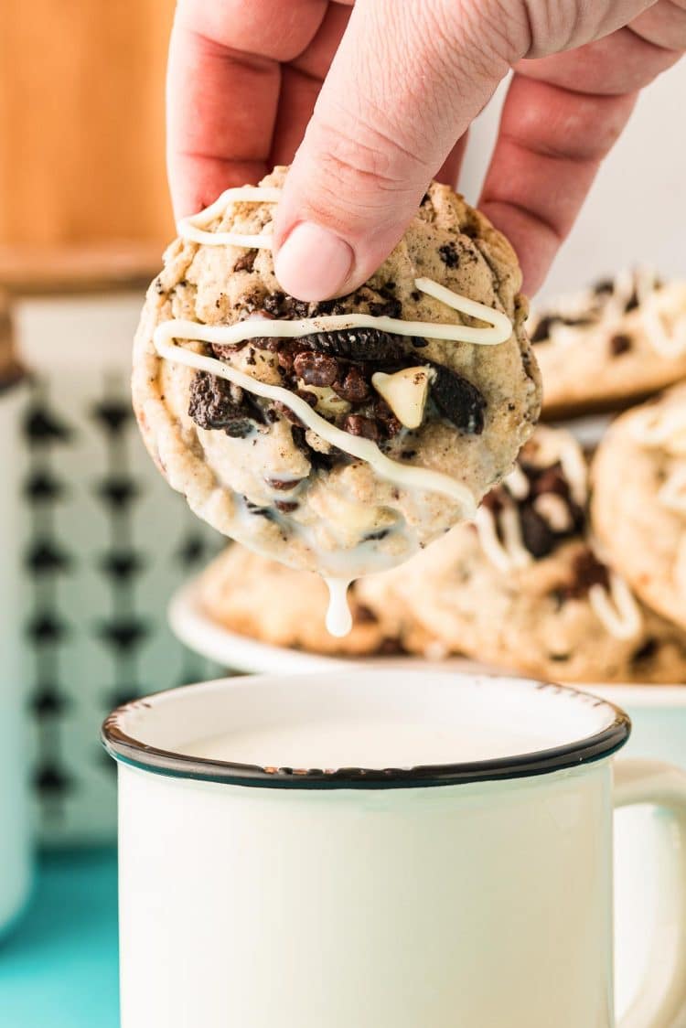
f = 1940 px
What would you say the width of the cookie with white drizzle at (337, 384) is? roughly 71 mm
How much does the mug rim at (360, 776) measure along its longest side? roughly 85 mm
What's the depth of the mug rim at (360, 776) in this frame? roughly 312 mm
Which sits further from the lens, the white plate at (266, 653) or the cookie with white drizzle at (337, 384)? the white plate
